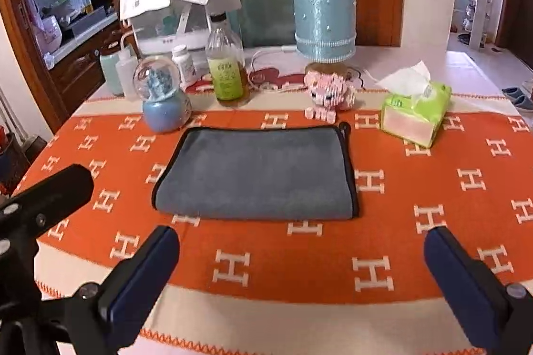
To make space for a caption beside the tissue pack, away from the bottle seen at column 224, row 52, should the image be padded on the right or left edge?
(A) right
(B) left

(A)

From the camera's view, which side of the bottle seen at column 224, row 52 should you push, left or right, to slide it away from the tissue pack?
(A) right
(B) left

(A)

